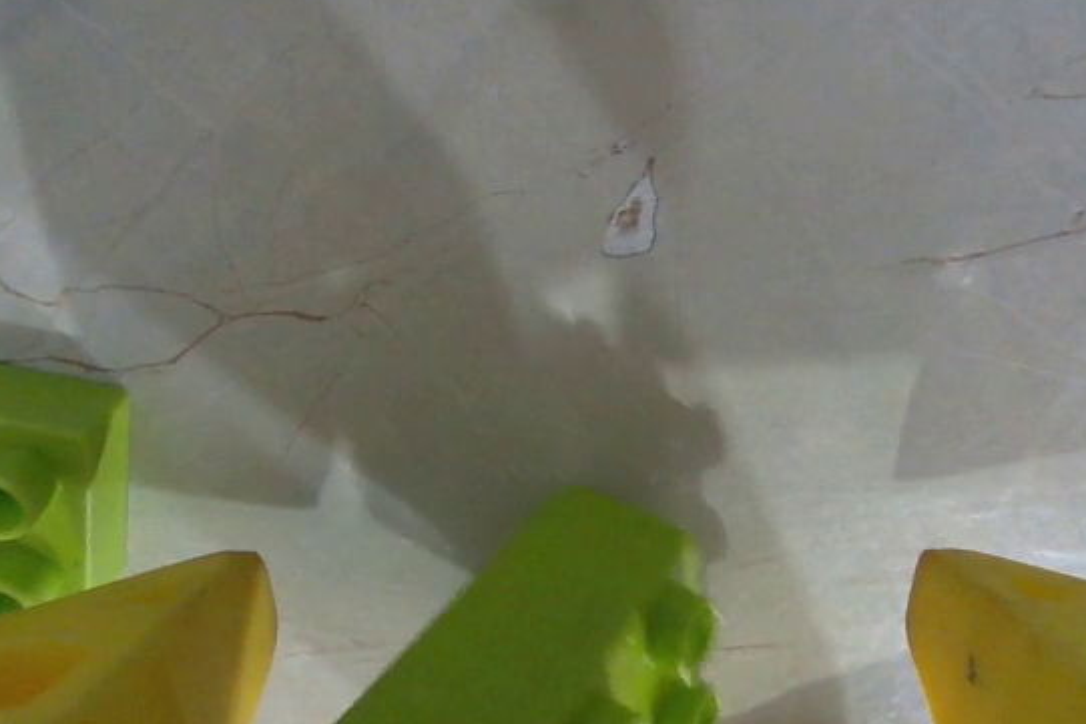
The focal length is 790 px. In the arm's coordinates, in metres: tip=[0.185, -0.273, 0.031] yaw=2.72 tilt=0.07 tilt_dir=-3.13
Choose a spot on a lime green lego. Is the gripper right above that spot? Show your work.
Lime green lego: at (561, 664)
Where the gripper would land: (589, 593)
Gap right in the picture ≈ -0.004 m
Gap up in the picture ≈ 0.002 m
Picture right, in the arm's axes = (cos(yaw), sin(yaw)) = (cos(2.72), sin(2.72)) = (-0.912, 0.409)
Picture up, in the arm's axes = (-sin(yaw), cos(yaw)) = (-0.409, -0.912)
Move = gap right × picture right + gap up × picture up = -0.004 × (-0.912, 0.409) + 0.002 × (-0.409, -0.912) = (0.003, -0.003) m
Target = tip + move = (0.185, -0.273) + (0.003, -0.003) = (0.188, -0.276) m
Distance to move = √(0.003² + (-0.003)²) = 0.004 m
Lined up (within 0.02 m)? 0.004 < 0.02, so yes
